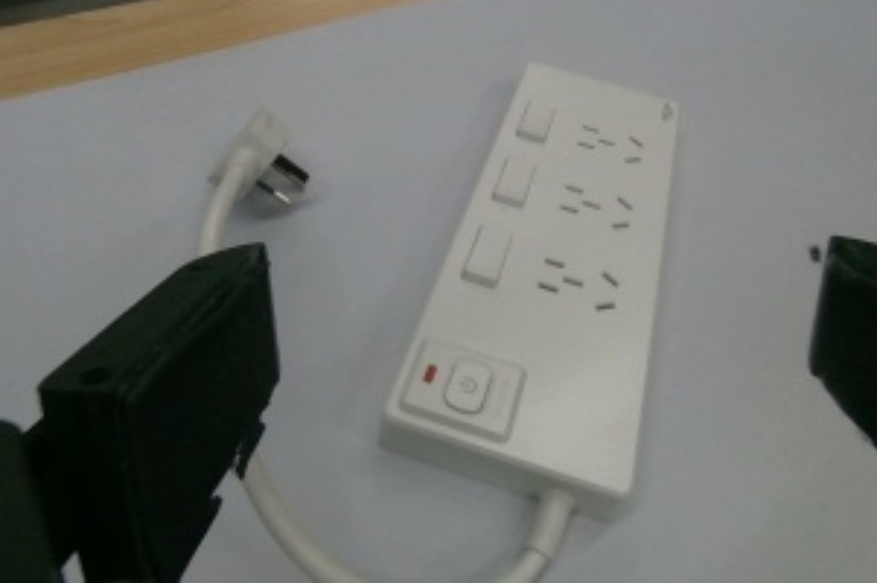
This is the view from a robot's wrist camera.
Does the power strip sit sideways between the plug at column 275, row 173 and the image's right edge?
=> yes
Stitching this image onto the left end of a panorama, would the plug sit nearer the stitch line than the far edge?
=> no
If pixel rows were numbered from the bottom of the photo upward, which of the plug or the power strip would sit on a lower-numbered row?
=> the power strip
